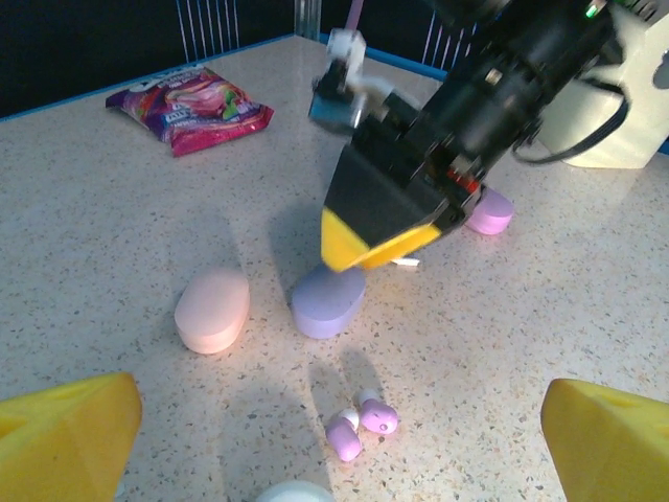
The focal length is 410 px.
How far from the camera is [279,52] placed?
0.686 meters

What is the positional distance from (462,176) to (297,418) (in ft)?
0.544

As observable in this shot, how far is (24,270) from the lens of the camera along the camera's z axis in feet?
0.970

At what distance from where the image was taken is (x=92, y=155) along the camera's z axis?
413 mm

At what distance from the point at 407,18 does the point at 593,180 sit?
0.440 meters

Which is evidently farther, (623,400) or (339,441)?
(339,441)

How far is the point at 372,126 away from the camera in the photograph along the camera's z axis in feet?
0.719

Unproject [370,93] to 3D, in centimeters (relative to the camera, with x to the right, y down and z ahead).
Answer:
(2.3, -10.1, 26.2)

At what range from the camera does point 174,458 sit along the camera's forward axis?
0.212 m

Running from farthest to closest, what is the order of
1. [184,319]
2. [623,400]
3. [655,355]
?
[655,355]
[184,319]
[623,400]

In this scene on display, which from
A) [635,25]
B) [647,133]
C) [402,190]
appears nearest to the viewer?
[402,190]

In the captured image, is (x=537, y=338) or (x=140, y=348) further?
(x=537, y=338)

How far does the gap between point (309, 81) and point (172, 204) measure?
33.5 cm

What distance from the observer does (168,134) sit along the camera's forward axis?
0.430 metres

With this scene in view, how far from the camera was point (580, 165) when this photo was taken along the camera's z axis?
1.567 feet

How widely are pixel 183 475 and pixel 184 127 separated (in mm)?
333

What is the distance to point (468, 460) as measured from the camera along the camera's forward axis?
223 mm

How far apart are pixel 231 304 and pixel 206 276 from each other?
3.1cm

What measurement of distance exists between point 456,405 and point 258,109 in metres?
0.378

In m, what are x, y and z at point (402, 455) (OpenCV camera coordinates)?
(0.038, 0.113, 0.223)

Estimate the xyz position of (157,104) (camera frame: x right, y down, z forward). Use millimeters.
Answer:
(-192, -158, 437)

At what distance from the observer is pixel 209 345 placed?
0.247 meters

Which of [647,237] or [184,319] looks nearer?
[184,319]
